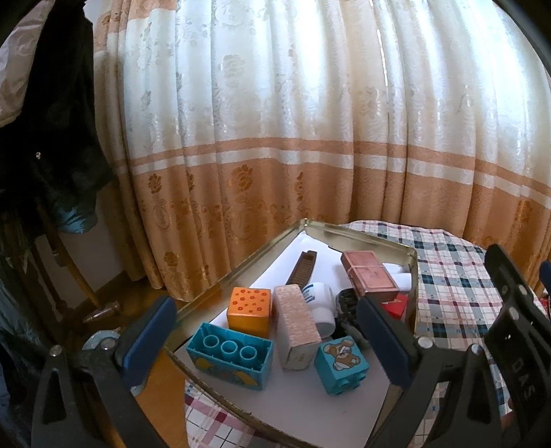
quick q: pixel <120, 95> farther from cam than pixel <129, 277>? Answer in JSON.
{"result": false}
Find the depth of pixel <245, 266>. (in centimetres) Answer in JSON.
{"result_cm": 24.7}
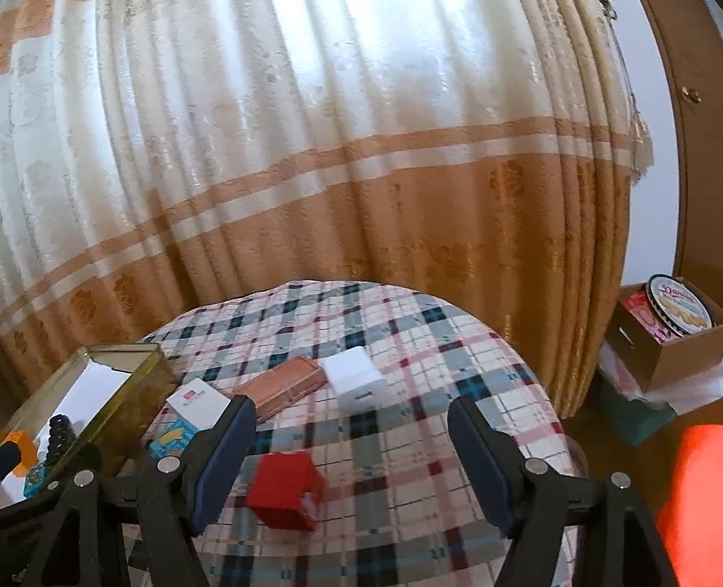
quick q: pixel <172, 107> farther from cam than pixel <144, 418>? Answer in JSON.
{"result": true}
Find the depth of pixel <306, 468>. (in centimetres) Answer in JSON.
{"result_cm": 15.7}
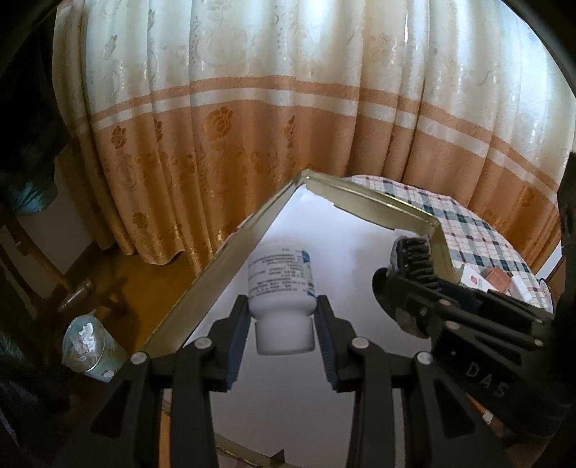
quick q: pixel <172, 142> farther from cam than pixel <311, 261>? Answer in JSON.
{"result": true}
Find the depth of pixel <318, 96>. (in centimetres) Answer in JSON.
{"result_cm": 40.2}
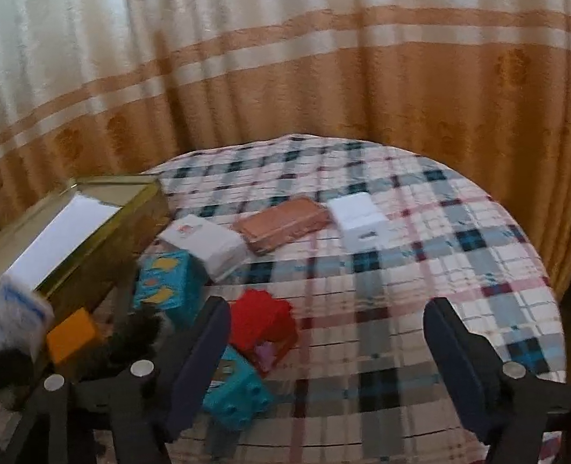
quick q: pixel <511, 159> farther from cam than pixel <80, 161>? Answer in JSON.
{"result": false}
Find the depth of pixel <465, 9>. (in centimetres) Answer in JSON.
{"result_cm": 39.2}
